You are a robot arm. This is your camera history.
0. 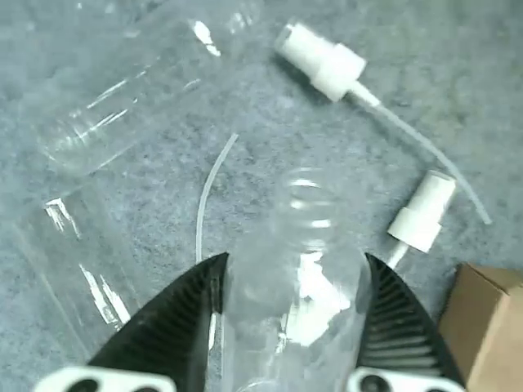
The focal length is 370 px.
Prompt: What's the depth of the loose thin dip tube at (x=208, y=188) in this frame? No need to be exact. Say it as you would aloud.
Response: Twenty centimetres.

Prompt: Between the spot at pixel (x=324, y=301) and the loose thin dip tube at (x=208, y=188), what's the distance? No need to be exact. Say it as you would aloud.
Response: Twelve centimetres.

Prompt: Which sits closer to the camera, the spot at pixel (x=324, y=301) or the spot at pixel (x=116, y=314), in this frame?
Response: The spot at pixel (x=324, y=301).

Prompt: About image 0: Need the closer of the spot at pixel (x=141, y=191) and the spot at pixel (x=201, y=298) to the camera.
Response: The spot at pixel (x=201, y=298).

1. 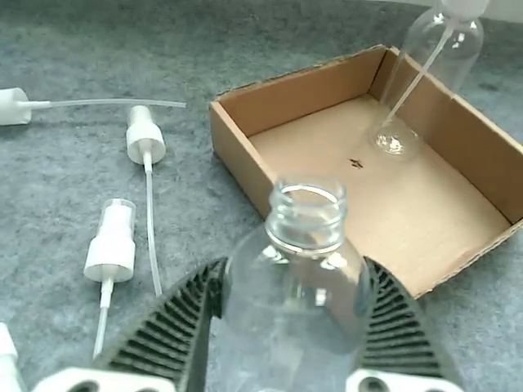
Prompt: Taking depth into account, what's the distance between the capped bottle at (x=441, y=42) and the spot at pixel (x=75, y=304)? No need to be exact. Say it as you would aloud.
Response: Twenty-four centimetres.

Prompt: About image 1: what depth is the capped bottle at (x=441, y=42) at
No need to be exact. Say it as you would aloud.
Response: Twenty-one centimetres.

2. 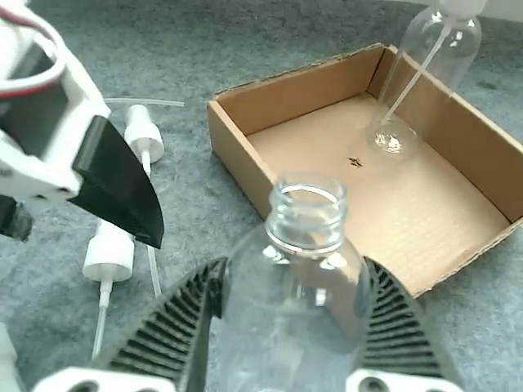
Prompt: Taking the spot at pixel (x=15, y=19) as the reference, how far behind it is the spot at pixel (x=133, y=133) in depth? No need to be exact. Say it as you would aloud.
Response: Fourteen centimetres.

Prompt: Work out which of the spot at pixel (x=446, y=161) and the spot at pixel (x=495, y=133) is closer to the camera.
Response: The spot at pixel (x=495, y=133).

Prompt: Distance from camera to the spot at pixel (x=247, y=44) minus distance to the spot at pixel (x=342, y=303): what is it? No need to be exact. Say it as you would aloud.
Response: Twenty-four centimetres.

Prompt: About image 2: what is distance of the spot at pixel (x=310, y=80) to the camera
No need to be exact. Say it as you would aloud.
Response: Twenty-seven centimetres.

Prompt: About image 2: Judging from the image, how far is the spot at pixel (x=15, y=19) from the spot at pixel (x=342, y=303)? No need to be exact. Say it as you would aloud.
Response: Eleven centimetres.

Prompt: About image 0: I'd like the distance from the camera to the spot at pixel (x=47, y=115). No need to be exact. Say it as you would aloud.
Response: Nineteen centimetres.

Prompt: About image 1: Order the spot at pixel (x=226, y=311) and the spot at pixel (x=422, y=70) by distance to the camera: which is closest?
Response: The spot at pixel (x=226, y=311).

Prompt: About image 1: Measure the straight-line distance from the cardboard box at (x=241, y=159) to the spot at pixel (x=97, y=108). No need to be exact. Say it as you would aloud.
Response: Thirteen centimetres.

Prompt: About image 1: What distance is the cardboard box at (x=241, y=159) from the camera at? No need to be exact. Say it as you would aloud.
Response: Twenty-two centimetres.

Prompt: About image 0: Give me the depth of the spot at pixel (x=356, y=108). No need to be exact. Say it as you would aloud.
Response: Twenty centimetres.

